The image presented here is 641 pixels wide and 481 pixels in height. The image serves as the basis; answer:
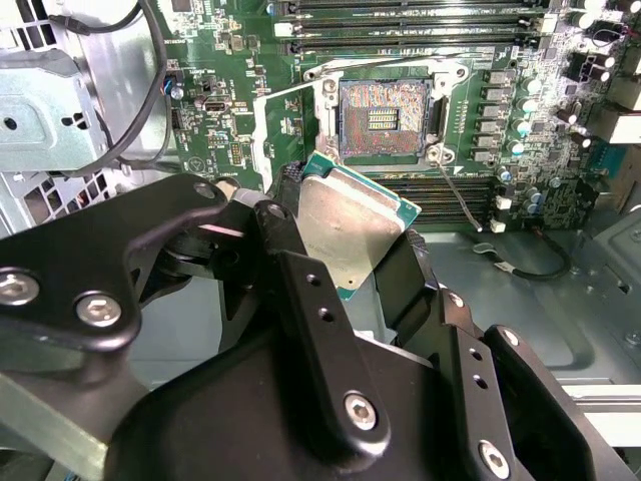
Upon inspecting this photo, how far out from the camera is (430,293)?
125 millimetres

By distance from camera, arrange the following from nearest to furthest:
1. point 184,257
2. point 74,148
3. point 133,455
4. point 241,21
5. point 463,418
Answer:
point 133,455 < point 463,418 < point 184,257 < point 74,148 < point 241,21

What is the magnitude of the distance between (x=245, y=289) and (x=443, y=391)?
0.059 metres

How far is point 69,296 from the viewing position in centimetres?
6.4

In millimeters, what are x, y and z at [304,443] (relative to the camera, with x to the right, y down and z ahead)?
(-2, 33, 64)

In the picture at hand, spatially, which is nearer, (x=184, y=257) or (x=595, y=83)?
(x=184, y=257)

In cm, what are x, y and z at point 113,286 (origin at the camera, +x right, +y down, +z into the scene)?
(-3.6, 0.9, 7.0)

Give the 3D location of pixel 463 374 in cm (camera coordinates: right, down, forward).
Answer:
(3.1, 3.0, 8.6)

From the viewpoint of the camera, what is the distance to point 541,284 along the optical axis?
0.264 metres

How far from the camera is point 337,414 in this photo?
0.062 meters

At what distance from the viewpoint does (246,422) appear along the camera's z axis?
6.3cm

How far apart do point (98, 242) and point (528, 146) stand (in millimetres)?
279

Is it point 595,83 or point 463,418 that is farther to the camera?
point 595,83

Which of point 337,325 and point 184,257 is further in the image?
point 184,257

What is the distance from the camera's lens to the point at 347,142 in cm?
27.0

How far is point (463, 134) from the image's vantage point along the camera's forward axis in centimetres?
26.9

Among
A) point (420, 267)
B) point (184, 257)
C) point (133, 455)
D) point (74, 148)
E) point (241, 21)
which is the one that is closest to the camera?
point (133, 455)

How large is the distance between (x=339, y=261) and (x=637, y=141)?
216 mm

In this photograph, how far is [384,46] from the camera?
238 millimetres

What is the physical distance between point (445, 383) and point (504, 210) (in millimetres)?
227

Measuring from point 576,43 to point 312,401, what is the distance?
27.4 cm

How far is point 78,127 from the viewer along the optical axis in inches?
7.40

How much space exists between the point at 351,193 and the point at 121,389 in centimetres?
9.7
